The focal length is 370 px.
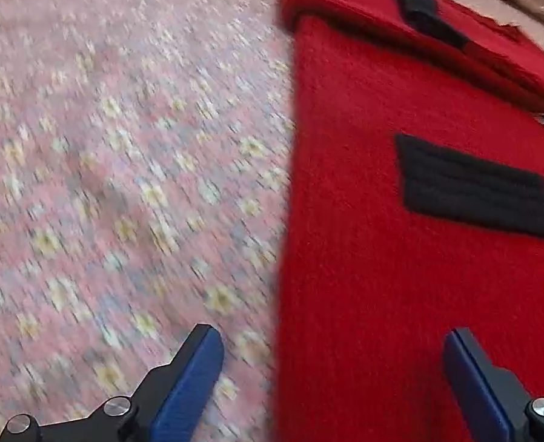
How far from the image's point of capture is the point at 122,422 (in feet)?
0.225

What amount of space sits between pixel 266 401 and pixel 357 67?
0.182 m

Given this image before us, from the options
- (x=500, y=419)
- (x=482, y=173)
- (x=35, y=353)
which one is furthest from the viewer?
(x=482, y=173)

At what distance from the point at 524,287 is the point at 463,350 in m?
0.082

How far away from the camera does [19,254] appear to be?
0.365 ft

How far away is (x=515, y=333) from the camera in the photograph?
130 mm

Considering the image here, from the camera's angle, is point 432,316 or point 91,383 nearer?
point 91,383

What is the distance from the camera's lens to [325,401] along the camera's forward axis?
0.352ft

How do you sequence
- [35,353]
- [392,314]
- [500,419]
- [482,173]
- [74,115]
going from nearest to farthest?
[500,419]
[35,353]
[392,314]
[74,115]
[482,173]

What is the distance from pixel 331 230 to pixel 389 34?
6.67 inches

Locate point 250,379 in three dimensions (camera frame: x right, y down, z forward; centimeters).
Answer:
(-0.8, 5.1, 11.2)

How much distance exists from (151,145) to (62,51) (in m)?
0.095

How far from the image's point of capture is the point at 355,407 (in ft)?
0.349

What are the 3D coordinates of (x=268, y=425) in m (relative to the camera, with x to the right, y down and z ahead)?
(-0.003, 0.065, 0.106)

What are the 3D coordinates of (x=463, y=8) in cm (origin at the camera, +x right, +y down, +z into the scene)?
(22.9, -27.6, 37.0)

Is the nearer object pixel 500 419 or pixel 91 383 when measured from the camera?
pixel 500 419

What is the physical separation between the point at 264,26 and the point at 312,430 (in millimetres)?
228

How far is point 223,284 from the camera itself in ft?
0.417

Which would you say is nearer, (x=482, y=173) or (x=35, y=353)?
(x=35, y=353)

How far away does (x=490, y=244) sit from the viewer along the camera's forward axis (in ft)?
0.504

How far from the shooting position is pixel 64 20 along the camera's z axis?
0.186 m

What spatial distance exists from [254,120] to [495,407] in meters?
0.149

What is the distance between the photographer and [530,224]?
0.166 metres
